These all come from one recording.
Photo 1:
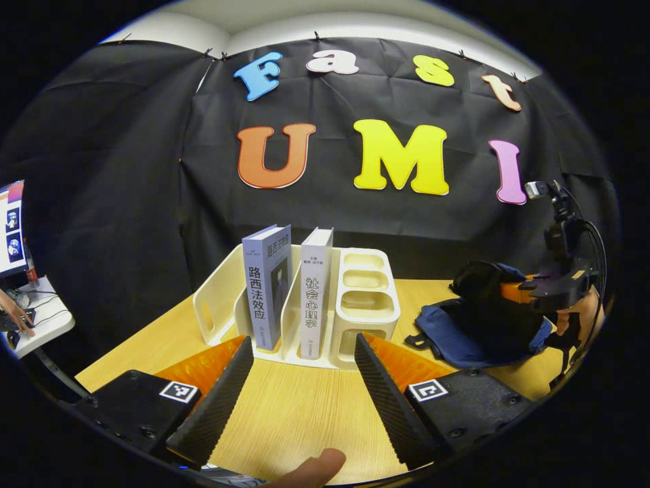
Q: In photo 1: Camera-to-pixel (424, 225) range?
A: Looks like 670mm.
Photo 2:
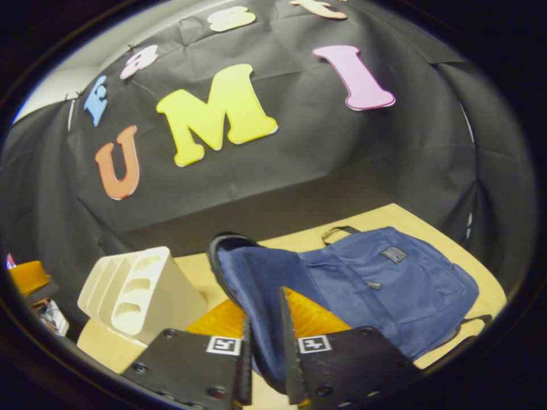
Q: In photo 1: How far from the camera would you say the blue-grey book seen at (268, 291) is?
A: 317mm or so.
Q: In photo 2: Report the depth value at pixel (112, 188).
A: It's 570mm away.
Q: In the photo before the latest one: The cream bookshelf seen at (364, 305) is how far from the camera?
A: Estimated at 322mm.
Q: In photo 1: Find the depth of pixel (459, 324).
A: About 368mm.
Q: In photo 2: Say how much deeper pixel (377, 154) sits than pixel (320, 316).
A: My estimate is 427mm.
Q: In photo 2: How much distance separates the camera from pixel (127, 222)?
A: 617mm, roughly.
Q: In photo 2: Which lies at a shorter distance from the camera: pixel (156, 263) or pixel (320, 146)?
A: Pixel (156, 263) is closest.
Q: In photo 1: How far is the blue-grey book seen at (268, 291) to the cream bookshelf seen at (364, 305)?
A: Straight line: 152mm.
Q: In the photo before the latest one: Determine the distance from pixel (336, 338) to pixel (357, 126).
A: About 702mm.
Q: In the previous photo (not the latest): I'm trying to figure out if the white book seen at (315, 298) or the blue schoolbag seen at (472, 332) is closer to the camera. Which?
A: Pretty sure it's the white book.
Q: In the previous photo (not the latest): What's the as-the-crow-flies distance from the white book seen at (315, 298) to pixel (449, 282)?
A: That's roughly 614mm.
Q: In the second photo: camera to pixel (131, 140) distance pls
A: Pixel (131, 140) sits about 514mm away.
